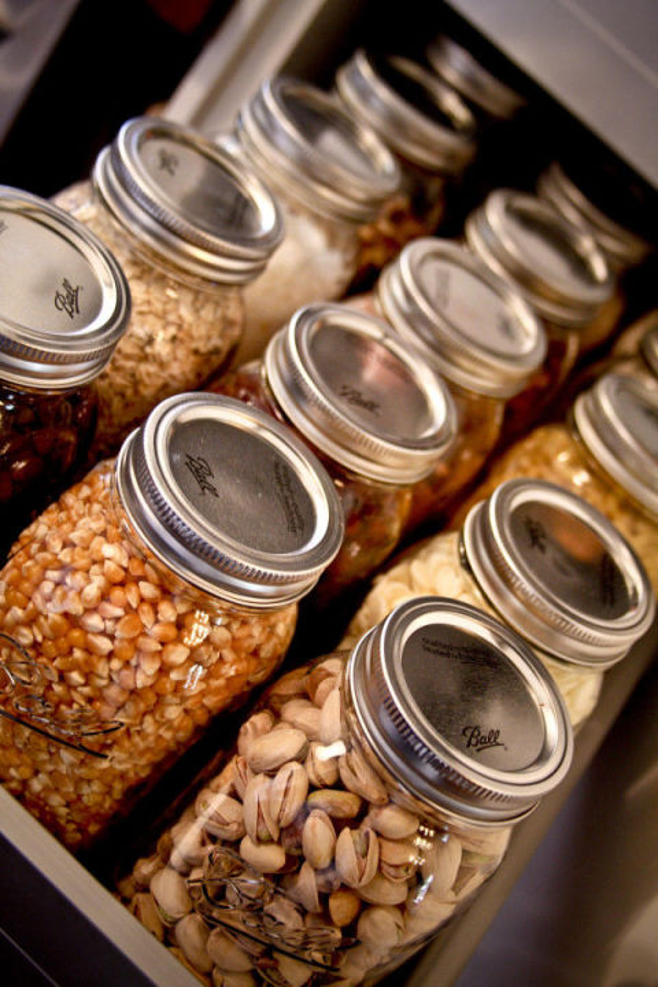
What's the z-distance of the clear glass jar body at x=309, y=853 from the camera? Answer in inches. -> About 17.5 inches.
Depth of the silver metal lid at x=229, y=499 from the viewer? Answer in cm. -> About 47.0 centimetres.
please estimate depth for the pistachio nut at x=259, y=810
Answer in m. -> About 0.453 metres.
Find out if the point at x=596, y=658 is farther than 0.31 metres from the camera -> Yes.
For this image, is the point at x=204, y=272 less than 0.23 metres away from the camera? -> No.
